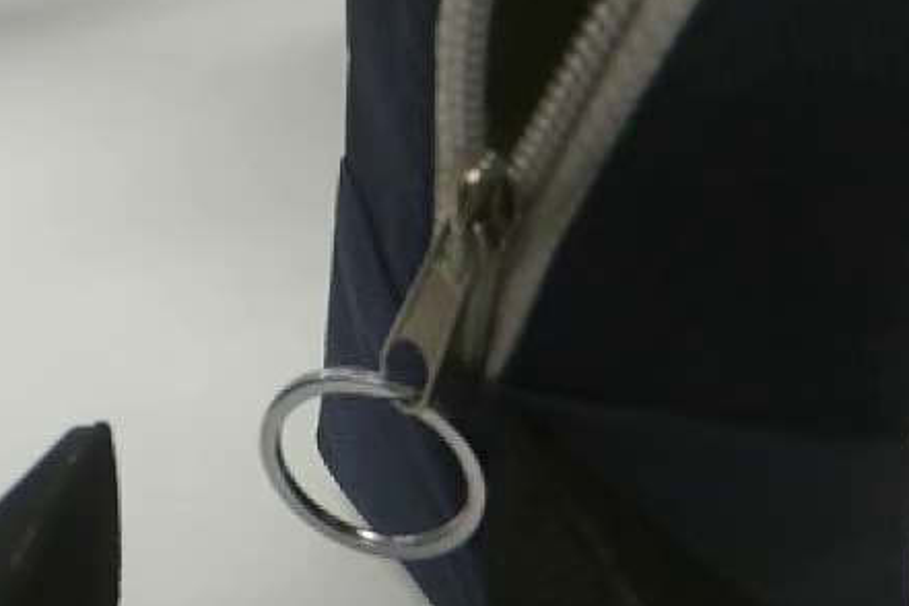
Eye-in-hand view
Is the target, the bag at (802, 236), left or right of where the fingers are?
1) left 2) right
2
